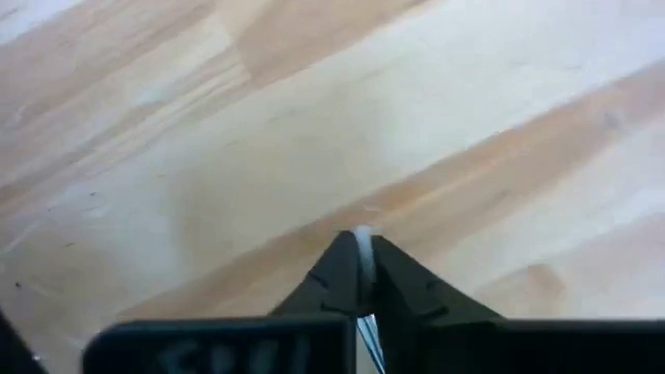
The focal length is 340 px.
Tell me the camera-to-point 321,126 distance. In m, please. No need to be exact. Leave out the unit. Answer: 0.10
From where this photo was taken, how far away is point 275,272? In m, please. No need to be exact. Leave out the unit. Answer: 0.11
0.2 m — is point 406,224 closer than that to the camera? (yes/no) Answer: yes
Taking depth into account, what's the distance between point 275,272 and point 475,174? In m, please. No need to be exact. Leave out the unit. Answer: 0.07
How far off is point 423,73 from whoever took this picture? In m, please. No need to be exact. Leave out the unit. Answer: 0.10
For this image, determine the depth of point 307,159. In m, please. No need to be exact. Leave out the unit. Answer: 0.10
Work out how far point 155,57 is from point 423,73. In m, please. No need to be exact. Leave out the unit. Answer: 0.08
